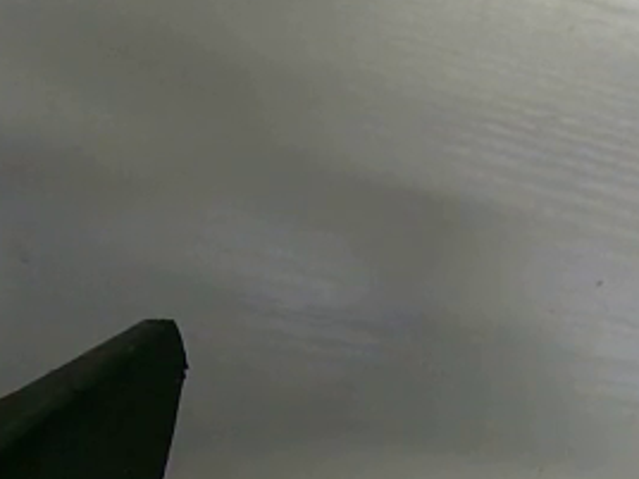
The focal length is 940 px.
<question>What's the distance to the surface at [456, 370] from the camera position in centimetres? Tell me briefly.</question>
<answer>Close to 23.3 centimeters.</answer>
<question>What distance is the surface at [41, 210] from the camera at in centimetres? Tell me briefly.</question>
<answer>Looks like 22.1 centimeters.</answer>
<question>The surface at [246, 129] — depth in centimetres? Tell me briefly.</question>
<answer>Somewhere near 21.6 centimeters.</answer>
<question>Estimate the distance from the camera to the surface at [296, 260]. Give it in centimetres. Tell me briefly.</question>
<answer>Looks like 22.5 centimeters.</answer>
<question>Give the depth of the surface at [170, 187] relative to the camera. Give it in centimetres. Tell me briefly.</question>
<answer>Somewhere near 22.0 centimeters.</answer>
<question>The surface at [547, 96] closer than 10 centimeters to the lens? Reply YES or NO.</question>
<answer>NO</answer>
